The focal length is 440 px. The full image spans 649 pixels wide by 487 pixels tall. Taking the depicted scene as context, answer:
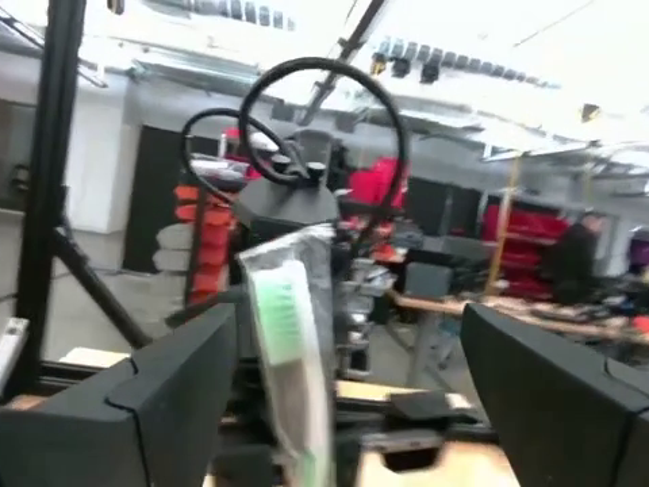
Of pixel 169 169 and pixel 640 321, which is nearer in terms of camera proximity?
pixel 640 321

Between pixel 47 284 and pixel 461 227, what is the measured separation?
16.095 feet

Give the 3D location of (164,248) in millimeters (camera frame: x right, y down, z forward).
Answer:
(-973, 29, 2600)

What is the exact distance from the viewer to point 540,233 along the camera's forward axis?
15.835 feet

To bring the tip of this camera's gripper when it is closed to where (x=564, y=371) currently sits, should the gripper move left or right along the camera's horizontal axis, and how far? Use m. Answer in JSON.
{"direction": "right", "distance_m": 0.033}

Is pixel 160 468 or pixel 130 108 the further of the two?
pixel 130 108

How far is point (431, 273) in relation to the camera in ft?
7.56

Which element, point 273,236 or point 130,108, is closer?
point 273,236

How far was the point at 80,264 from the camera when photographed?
57.4cm

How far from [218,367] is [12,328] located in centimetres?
61.4

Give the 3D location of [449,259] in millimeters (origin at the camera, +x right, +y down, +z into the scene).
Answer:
(651, 82, 2313)

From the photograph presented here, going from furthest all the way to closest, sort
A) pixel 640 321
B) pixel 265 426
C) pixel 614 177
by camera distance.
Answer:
pixel 614 177
pixel 640 321
pixel 265 426

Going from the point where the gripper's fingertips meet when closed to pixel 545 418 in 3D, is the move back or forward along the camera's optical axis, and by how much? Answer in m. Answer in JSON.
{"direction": "back", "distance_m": 0.033}

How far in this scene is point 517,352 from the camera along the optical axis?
8.4 cm

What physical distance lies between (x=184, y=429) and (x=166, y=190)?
13.243 feet

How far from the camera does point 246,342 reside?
0.826 ft

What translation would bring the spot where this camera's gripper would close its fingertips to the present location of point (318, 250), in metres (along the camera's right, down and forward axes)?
(-0.008, -0.017, 0.028)

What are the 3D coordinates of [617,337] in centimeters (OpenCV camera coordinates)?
(157.5, 50.7, 239.8)

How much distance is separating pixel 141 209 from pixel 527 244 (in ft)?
13.00

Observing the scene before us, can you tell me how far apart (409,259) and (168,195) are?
2.44 meters

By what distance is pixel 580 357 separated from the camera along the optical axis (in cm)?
7.5

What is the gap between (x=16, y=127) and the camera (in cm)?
442.8

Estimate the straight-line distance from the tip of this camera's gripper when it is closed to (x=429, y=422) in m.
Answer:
0.16

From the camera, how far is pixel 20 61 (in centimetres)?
432.7

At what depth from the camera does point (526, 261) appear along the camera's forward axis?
477.1 cm

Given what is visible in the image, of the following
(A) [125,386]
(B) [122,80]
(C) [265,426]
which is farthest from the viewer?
(B) [122,80]

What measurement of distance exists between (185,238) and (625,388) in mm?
2693
